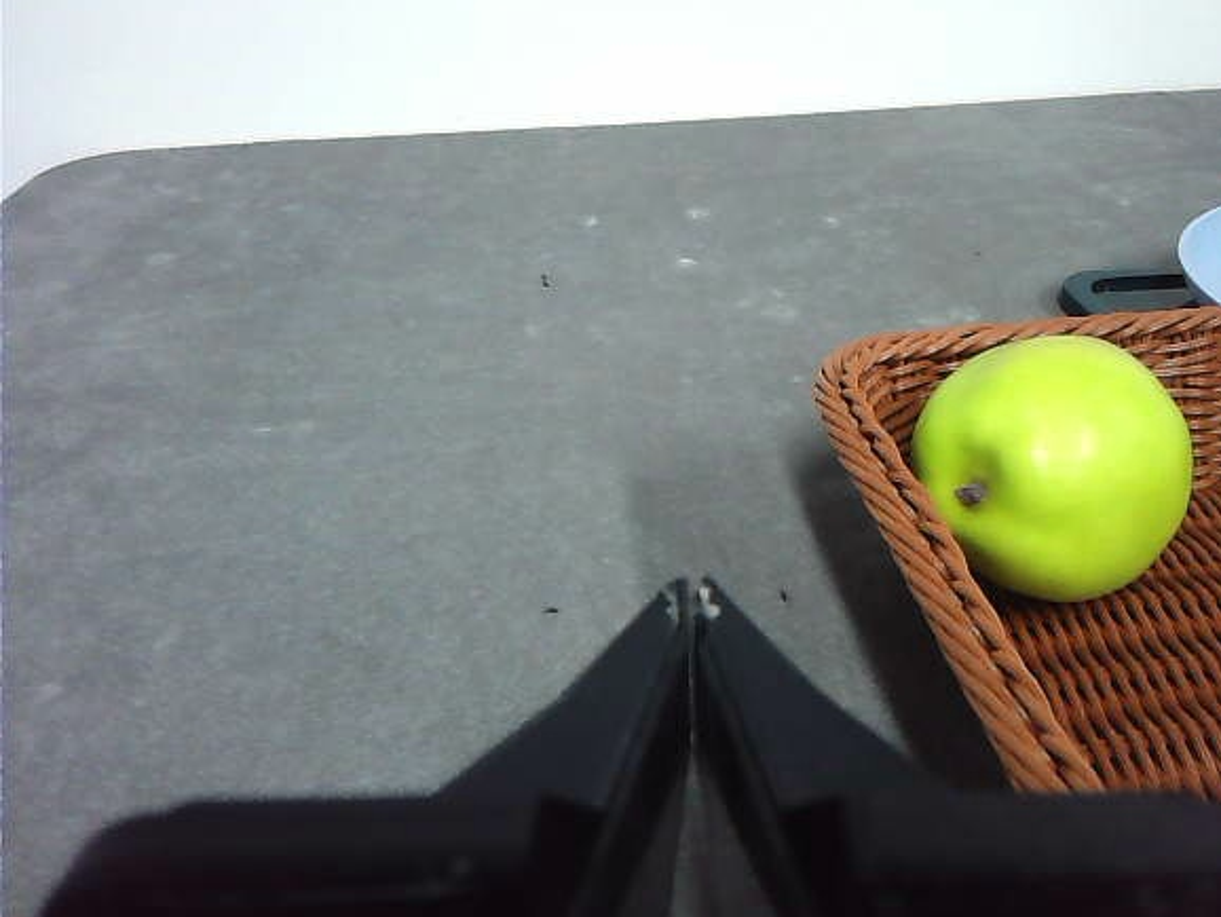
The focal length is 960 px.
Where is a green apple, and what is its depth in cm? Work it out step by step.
Location: (1048, 446)
Opposite edges: (994, 350), (1129, 579)
Size in the image = √((1129 - 994)² + (579 - 350)²) = 266 px
Physical size ≈ 7.0 cm
Depth = focal length × physical size / size in the image = 960 × 7.0 / 266 = 25.3 cm
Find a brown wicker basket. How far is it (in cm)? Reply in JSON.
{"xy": [1198, 679], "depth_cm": 25.7}
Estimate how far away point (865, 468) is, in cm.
25.2
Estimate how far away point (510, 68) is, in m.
0.699
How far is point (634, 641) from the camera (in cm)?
11.0
